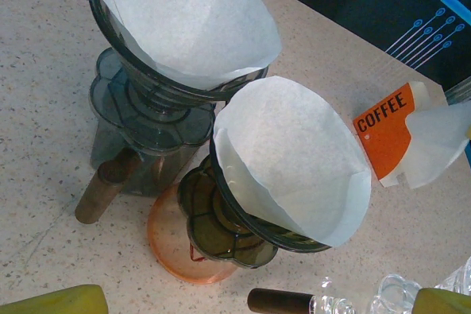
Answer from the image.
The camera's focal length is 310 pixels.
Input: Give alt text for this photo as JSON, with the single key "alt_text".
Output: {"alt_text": "Two glass drippers lined with white paper filters on a speckled counter, seen from above"}
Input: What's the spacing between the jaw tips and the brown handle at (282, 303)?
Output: 18.0cm away.
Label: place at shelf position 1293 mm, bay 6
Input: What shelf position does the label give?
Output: The label gives a shelf position of 1293 mm.
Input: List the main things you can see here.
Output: Two filter-lined drippers on glass vessels, an orange saucer, an orange and white packet, clear glassware, brown handles, gripper fingertips
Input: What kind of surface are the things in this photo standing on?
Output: They are on a pale, speckled countertop.
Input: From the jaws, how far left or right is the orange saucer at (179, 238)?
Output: That's 7.6cm left.
